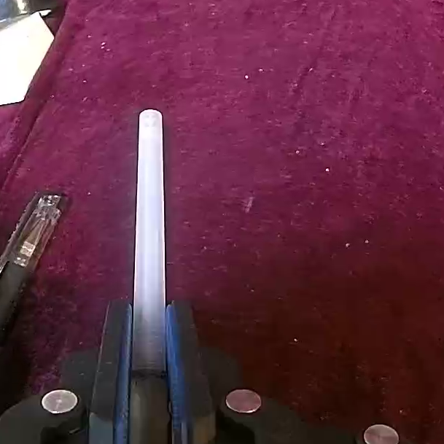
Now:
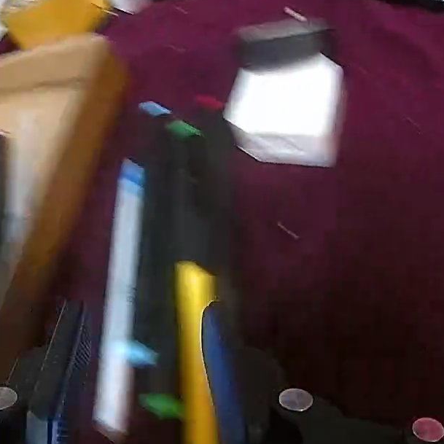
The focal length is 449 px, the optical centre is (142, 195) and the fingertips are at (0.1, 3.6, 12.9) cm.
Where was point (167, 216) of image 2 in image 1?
out of view
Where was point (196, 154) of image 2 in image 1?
out of view
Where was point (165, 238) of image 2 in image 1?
out of view
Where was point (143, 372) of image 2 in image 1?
out of view
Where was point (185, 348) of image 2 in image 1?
out of view
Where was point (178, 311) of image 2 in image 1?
out of view
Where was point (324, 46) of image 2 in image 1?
[47, 5]
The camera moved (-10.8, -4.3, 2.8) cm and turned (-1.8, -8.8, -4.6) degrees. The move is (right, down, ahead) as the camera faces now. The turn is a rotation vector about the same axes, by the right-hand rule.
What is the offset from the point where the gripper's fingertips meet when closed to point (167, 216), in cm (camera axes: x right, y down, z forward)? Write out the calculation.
Match in image 1: out of view, so can't triangulate
Depth ≈ 20.8 cm
Right of the camera = (x - centre x) · depth / focal length = (167 - 142) · 20.8 / 449 = 1.2 cm
Down from the camera = (y - centre y) · depth / focal length = (216 - 195) · 20.8 / 449 = 1.0 cm
From the fingertips = (right, down, depth) - fingertips = (1.2, 1.0, 20.8) - (0.1, 3.6, 12.9) = (1.1, -2.6, 7.9) cm
If I closed now, would that point be between the fingertips? no
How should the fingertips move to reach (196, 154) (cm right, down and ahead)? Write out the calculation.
Match in image 1: out of view, so can't triangulate
Depth ≈ 22.2 cm
Right of the camera = (x - centre x) · depth / focal length = (196 - 142) · 22.2 / 449 = 2.7 cm
Down from the camera = (y - centre y) · depth / focal length = (154 - 195) · 22.2 / 449 = -2.0 cm
From the fingertips = (right, down, depth) - fingertips = (2.7, -2.0, 22.2) - (0.1, 3.6, 12.9) = (2.6, -5.6, 9.3) cm
If I closed now, would that point be between the fingertips? no
